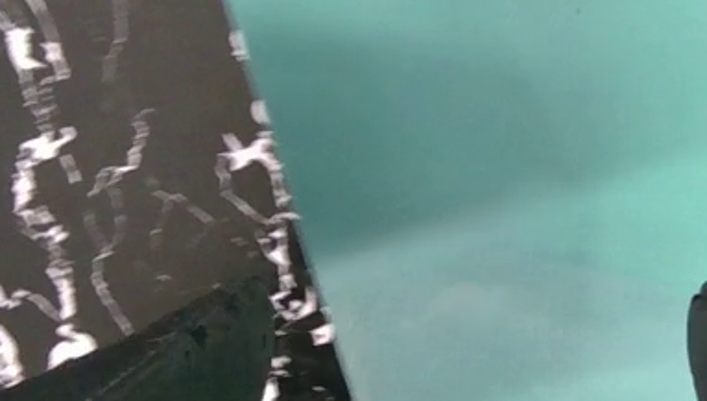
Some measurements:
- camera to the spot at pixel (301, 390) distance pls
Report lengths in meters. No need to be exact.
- 0.36 m.
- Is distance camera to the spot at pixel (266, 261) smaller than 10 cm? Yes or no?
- No.
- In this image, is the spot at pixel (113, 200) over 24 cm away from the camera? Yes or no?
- Yes.
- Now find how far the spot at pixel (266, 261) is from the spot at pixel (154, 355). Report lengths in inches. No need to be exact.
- 9 in.
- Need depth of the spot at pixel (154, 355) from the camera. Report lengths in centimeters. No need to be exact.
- 11 cm.
